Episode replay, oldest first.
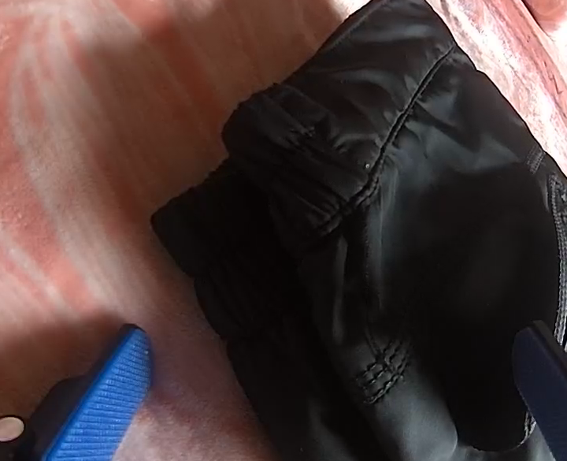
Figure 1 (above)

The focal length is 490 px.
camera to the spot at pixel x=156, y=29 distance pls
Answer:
5.9 in
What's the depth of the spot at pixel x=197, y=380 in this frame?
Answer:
4.7 in
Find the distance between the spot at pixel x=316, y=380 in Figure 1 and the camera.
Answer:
4.6 in
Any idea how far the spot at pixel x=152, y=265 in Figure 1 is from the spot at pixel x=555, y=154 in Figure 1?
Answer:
14.0 in
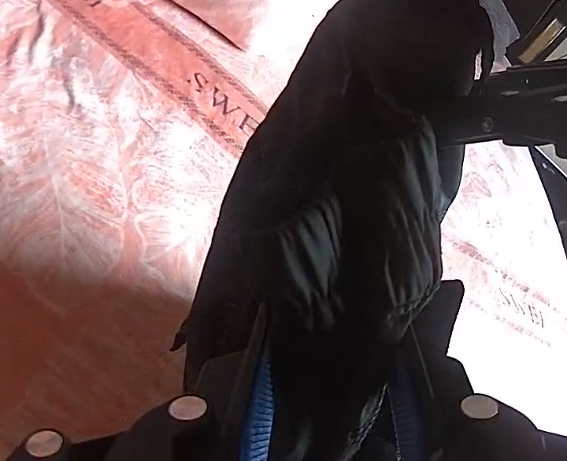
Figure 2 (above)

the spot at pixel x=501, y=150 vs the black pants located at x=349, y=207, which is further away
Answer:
the spot at pixel x=501, y=150
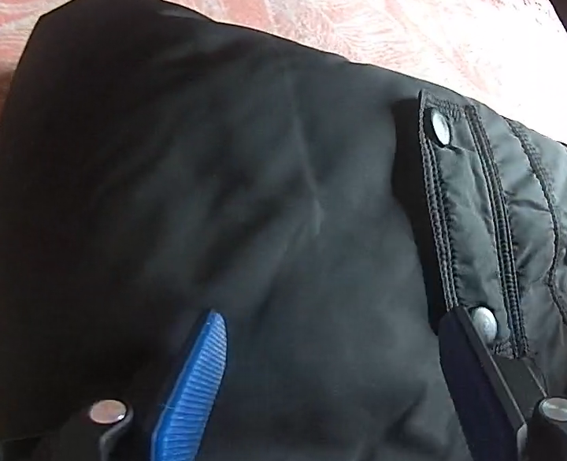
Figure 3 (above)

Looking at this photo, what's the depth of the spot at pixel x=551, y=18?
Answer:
24.7 in
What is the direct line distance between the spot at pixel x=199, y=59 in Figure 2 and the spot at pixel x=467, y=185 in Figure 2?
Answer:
23.2 in
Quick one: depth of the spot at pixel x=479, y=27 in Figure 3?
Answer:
18.8 in
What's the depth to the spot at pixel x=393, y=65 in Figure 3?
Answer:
14.5 in
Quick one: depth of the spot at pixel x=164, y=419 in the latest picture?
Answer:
3.3 in
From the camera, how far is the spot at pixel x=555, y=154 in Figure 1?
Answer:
13.9 in
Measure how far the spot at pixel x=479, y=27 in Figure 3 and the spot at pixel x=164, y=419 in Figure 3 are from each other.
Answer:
20.9 in
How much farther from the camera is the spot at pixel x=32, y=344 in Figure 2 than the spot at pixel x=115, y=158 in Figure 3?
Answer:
6.5 in
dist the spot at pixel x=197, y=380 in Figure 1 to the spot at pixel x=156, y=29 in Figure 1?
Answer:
4.4 in
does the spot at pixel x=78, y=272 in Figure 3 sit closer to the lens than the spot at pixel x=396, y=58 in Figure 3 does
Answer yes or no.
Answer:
yes
